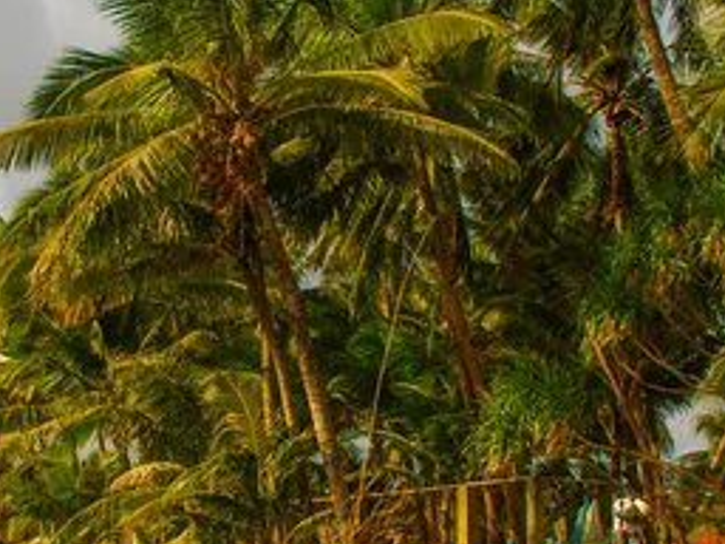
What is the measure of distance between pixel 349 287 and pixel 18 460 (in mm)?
8871

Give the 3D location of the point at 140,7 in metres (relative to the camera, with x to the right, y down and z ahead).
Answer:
(-2.91, -3.43, 15.74)

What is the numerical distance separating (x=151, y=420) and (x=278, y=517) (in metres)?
5.00

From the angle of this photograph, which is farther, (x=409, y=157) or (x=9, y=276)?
(x=9, y=276)

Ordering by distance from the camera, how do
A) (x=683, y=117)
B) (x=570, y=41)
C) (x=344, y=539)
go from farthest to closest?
(x=570, y=41)
(x=683, y=117)
(x=344, y=539)

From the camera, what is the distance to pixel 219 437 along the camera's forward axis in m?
20.9

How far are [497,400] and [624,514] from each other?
551 cm

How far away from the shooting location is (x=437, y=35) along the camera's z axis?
49.3 feet

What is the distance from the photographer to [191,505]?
17.1 meters

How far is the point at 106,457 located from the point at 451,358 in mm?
8149

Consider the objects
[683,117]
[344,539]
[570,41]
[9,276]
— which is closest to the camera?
[344,539]

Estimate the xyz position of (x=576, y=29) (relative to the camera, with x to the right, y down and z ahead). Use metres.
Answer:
(3.26, -3.70, 19.24)

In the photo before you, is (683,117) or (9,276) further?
(9,276)

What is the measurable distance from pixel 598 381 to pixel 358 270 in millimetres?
7105

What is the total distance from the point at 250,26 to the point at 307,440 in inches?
249

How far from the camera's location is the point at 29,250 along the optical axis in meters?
20.9

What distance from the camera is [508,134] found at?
21.1 metres

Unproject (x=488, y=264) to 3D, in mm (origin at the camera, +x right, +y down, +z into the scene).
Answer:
(2728, -124, 26659)

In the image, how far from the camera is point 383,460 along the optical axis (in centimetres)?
2358

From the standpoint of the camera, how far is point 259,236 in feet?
55.1

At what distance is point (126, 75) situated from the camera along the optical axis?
14.3 m

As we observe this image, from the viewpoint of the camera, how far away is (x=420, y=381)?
23.1m

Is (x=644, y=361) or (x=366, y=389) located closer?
(x=644, y=361)
